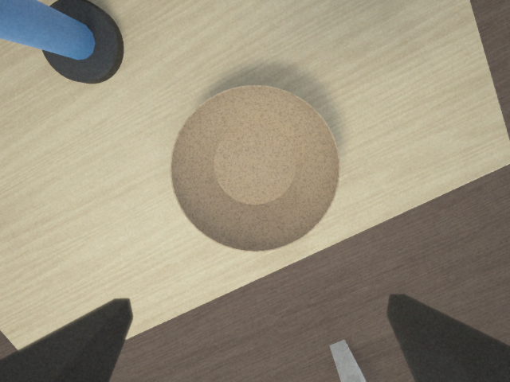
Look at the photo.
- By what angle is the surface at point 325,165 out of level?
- Roughly 59 degrees.
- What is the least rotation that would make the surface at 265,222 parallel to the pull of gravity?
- Roughly 38 degrees.
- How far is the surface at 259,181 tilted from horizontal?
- Roughly 0 degrees.
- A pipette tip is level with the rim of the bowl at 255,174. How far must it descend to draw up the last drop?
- Roughly 6.0 centimetres.
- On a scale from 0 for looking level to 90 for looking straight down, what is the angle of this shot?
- Roughly 75 degrees.
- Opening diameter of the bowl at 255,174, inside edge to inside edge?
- Roughly 18.7 centimetres.
